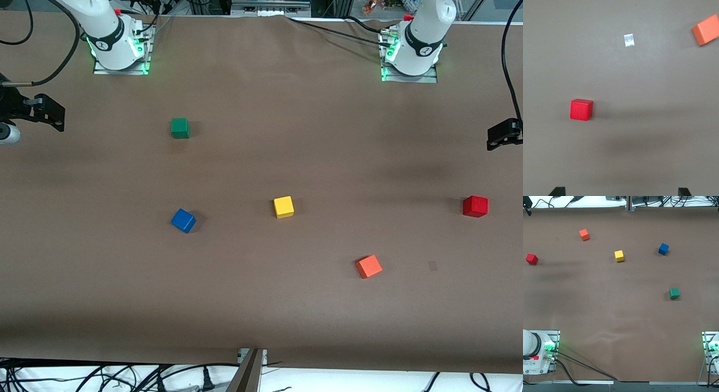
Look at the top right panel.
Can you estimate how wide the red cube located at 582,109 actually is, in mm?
I'd say 59 mm.
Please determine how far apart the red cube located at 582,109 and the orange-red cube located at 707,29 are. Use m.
Roughly 0.370 m.
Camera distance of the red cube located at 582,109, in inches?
I'd say 20.0 in.
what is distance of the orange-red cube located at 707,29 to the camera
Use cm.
Somewhere near 45.0 cm.
